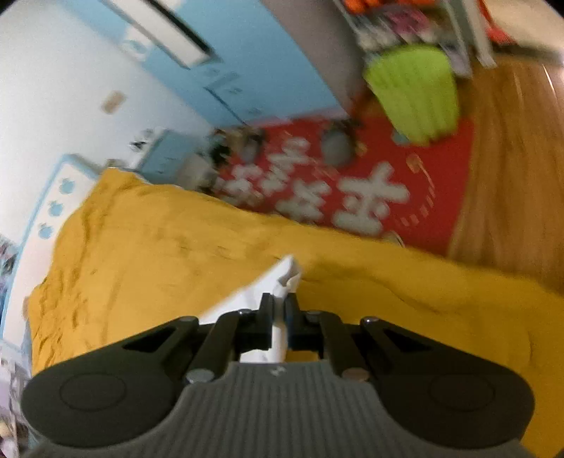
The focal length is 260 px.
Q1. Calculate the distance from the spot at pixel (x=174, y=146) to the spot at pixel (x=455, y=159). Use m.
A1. Around 1.44 m, point to point.

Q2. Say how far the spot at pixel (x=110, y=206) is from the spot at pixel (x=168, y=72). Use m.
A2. About 1.04 m.

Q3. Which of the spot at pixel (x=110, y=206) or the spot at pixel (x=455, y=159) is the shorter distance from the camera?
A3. The spot at pixel (x=455, y=159), it seems.

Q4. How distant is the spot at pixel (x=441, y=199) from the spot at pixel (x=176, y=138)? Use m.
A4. Roughly 1.42 m.

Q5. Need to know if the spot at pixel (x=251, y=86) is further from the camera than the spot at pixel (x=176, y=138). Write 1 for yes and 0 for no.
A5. 0

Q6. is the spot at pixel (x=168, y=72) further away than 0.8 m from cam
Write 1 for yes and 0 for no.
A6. 1

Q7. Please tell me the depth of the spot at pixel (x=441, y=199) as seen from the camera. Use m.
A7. The depth is 0.70 m.

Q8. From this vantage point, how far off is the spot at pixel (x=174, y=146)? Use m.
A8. I'd say 1.43 m.

